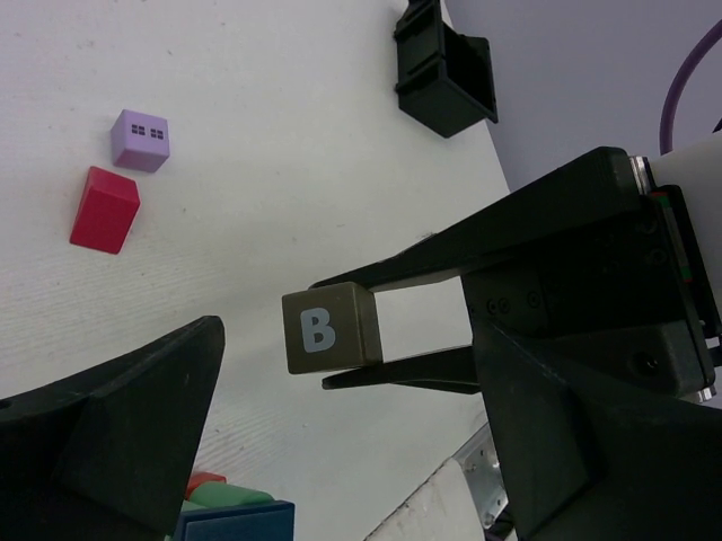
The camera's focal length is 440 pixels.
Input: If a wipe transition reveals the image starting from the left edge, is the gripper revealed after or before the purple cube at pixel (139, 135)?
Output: after
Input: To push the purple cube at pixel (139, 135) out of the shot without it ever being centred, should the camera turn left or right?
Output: right
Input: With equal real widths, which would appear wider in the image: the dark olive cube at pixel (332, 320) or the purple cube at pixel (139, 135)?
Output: the dark olive cube
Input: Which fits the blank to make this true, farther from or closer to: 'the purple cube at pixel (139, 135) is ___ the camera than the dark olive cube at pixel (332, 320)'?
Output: farther from
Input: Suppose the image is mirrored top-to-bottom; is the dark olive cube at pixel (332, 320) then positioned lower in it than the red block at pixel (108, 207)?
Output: no
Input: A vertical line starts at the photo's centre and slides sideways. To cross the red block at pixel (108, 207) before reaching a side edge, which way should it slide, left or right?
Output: left
